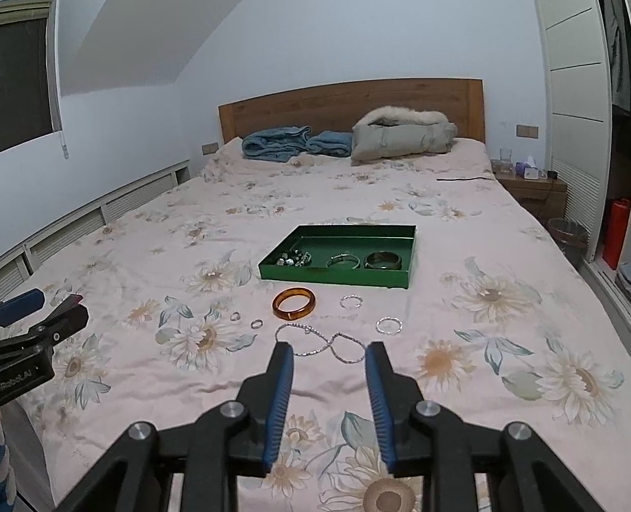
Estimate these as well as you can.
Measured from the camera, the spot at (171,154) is 230 cm away.
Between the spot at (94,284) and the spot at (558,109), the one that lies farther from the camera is the spot at (558,109).
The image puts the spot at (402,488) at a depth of 23 cm.
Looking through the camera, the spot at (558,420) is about 23 cm away.
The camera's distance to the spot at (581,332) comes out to 33 cm.
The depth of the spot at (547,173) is 147 cm.
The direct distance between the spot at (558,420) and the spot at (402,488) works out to 19 cm.
